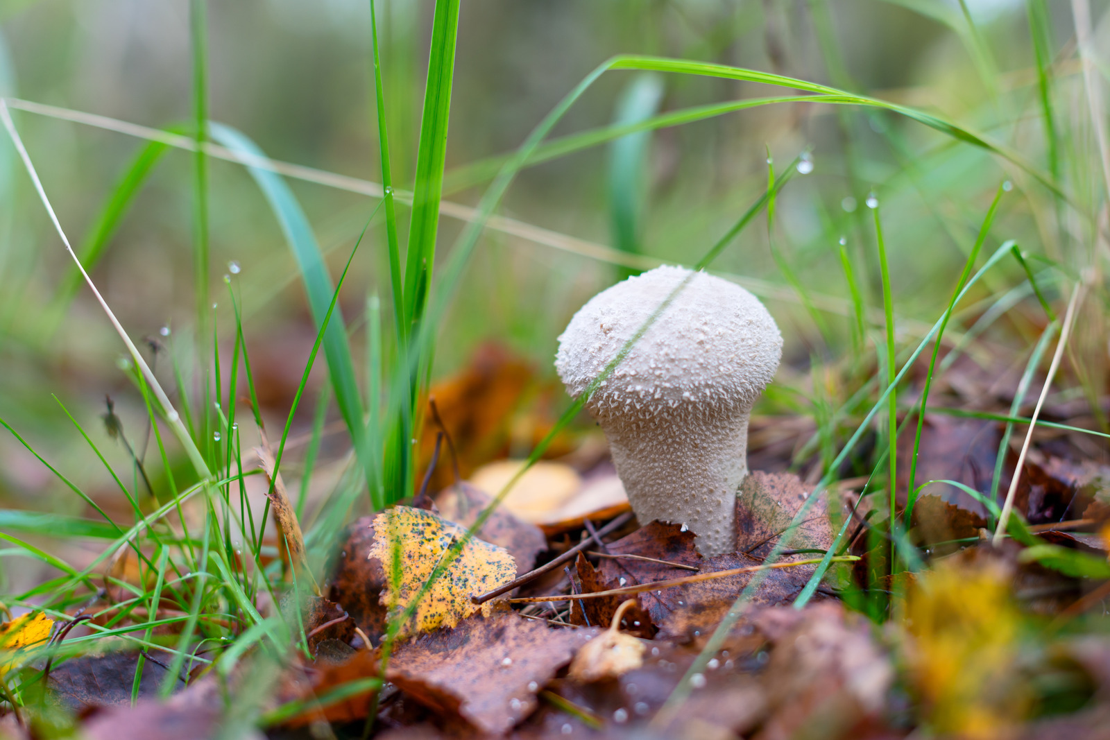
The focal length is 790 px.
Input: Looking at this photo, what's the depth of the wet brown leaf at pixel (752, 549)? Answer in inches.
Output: 6.2
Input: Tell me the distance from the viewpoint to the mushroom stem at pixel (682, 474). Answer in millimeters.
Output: 165
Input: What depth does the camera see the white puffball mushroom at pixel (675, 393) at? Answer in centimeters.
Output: 14.8
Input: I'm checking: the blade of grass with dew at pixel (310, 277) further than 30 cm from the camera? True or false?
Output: False
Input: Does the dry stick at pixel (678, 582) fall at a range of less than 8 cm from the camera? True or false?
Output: False
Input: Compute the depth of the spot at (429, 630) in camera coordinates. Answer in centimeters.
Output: 14.6
